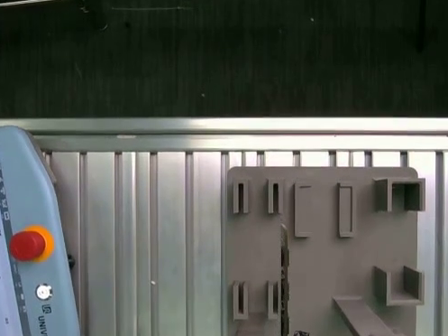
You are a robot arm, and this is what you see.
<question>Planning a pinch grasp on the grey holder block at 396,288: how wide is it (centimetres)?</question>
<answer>5.0 centimetres</answer>
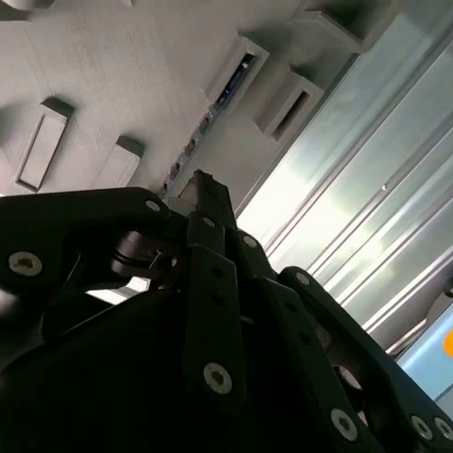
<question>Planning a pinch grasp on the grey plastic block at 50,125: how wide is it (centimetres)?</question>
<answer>1.7 centimetres</answer>
